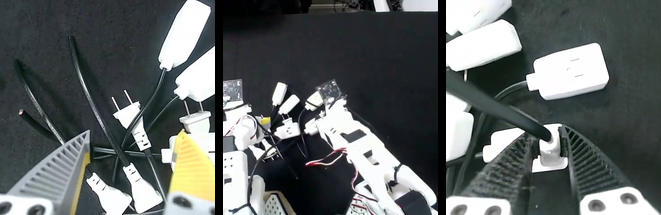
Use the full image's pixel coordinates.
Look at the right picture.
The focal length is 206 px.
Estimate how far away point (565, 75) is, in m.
0.14
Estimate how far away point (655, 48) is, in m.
0.16
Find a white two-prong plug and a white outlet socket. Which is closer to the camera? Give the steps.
White two-prong plug: at (549, 154), depth: about 12.0 cm
White outlet socket: at (569, 71), depth: about 14.1 cm
Compare the depths: 12.0 < 14.1
Answer: white two-prong plug
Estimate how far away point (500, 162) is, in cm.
9.7
